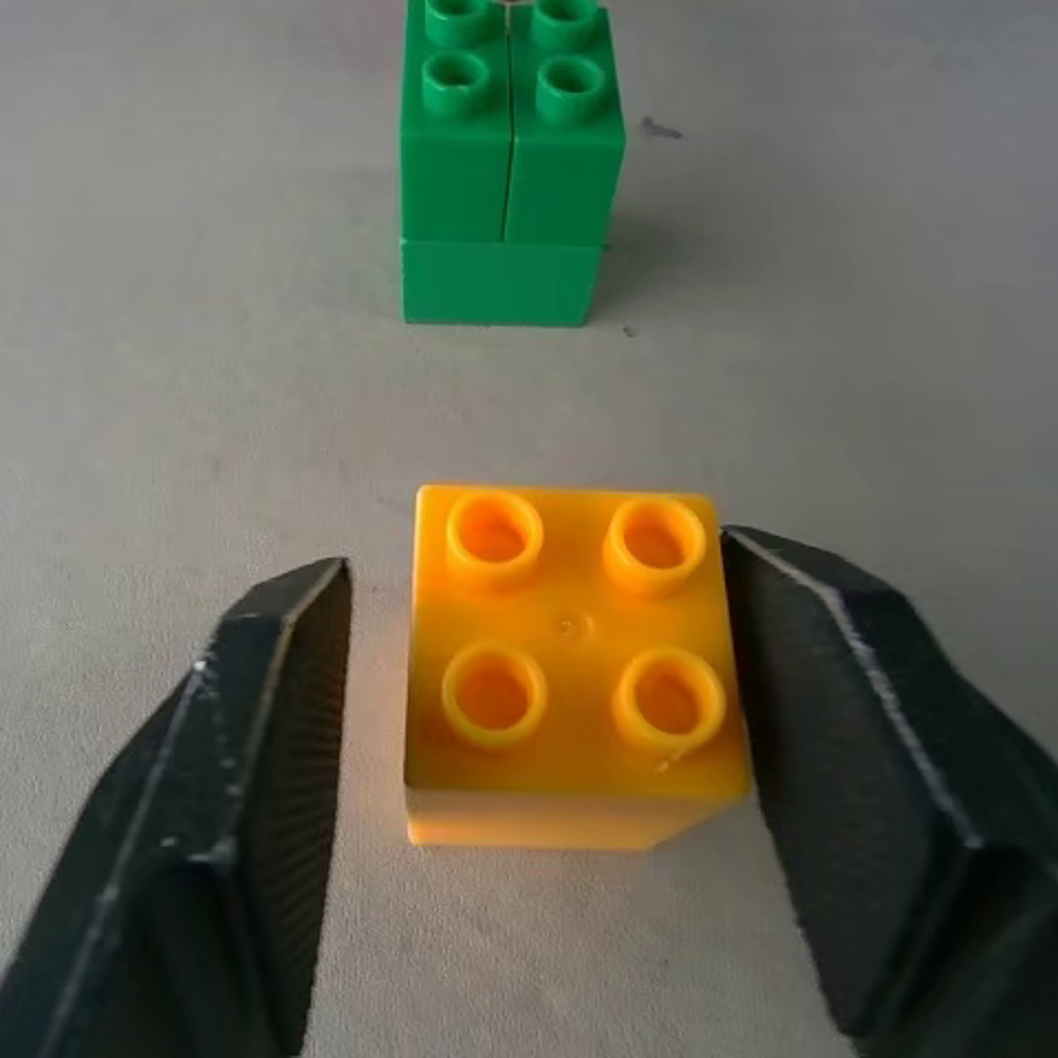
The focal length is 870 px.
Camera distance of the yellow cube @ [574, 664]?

8.6 centimetres.

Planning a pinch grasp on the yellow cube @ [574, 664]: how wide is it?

3.2 centimetres.

